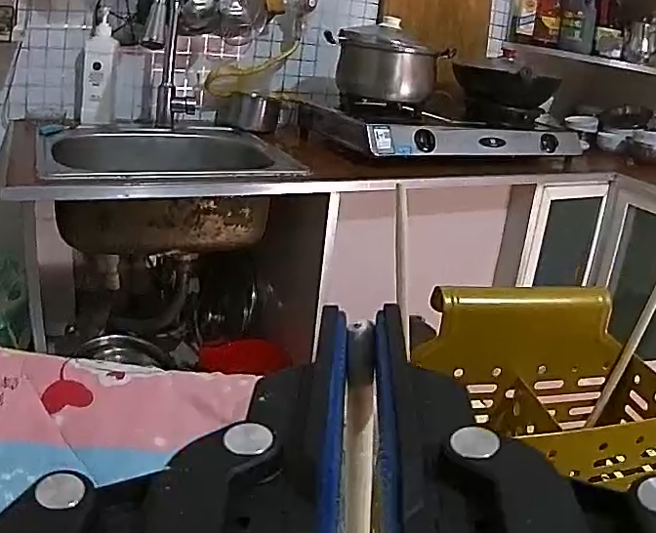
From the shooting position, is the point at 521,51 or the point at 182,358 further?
the point at 521,51

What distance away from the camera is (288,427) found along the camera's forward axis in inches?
3.33

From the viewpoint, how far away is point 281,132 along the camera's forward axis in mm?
1521

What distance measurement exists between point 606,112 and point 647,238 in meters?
0.761

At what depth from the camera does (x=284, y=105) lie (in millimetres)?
1533

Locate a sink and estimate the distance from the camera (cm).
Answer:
(163, 150), 123.3 cm

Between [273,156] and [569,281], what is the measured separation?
0.951 metres

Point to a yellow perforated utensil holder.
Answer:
(554, 393)

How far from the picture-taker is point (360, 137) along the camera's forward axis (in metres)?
1.263

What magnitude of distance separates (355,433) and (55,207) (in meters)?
1.133

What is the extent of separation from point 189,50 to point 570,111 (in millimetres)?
1457

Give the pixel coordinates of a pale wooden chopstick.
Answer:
(356, 531)

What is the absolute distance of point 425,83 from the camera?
1366 mm

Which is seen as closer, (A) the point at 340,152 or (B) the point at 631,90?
(A) the point at 340,152

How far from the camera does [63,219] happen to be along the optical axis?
106.6 centimetres

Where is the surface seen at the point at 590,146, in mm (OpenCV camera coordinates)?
(906, -395, 1917)

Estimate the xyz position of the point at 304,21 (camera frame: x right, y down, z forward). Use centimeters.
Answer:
(-6.9, -65.6, 153.4)

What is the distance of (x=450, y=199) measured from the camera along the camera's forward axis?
1378mm

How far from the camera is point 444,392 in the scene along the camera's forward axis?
93 millimetres
